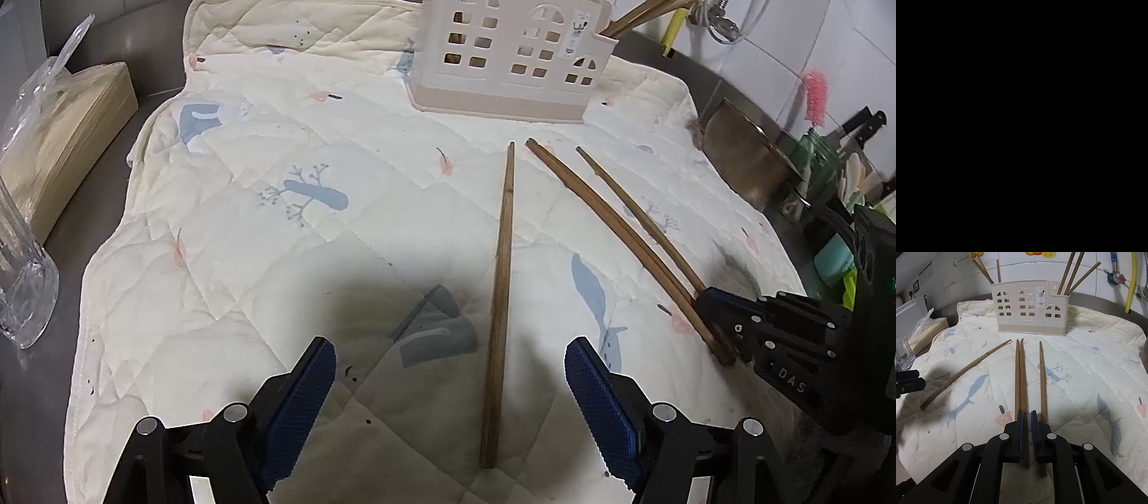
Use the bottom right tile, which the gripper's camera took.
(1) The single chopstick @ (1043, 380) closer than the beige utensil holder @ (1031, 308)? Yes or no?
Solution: Yes
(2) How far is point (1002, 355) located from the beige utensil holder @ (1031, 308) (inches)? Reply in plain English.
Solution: The Euclidean distance from point (1002, 355) to the beige utensil holder @ (1031, 308) measures 5.3 in.
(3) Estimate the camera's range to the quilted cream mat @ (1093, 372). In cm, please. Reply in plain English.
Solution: From the lens, the quilted cream mat @ (1093, 372) is about 18.1 cm away.
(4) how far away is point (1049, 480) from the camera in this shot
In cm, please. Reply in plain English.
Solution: In camera coordinates, point (1049, 480) has a depth of 8.1 cm.
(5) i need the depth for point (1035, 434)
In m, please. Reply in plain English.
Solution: In this image, the depth of point (1035, 434) is roughly 0.081 m.
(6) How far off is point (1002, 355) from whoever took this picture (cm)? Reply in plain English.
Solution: Point (1002, 355) is at a depth of 23.4 cm.
